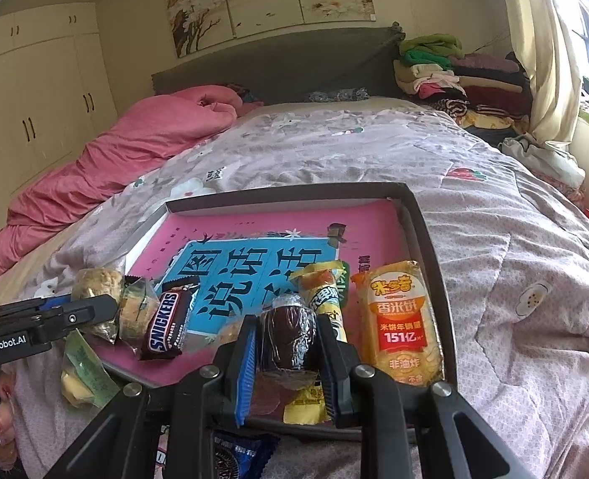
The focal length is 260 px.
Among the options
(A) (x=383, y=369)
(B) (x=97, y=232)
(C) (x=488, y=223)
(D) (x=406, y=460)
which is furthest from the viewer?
(B) (x=97, y=232)

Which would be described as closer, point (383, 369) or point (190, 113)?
point (383, 369)

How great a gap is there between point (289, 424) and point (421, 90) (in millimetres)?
1686

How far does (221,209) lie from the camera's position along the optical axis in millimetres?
307

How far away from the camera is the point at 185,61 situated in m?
1.773

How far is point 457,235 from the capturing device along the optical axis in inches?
8.15

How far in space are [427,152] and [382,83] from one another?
5.109ft

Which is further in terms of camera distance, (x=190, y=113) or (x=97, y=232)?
(x=190, y=113)

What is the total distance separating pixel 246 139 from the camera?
0.663 metres

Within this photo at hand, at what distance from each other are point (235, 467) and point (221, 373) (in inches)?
2.71

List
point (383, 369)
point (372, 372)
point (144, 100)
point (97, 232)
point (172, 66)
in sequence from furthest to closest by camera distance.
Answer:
point (172, 66) → point (144, 100) → point (97, 232) → point (383, 369) → point (372, 372)

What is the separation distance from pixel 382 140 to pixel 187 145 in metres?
0.629

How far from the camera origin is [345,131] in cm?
63.8

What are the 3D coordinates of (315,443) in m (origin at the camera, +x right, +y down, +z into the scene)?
(0.011, 0.101, 0.098)

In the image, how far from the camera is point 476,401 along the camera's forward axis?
10.1 centimetres

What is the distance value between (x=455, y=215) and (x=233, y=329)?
0.234 m

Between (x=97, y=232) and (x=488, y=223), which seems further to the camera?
(x=97, y=232)

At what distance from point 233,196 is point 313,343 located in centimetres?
23.4

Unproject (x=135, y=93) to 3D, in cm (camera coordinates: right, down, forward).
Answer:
(-162.9, -155.1, 198.1)

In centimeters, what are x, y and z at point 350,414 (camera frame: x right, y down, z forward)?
(1.7, 5.2, 6.2)

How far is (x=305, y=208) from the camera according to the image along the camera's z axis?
28.0 centimetres

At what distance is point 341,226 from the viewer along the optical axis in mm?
245

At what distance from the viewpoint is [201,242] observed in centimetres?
27.1
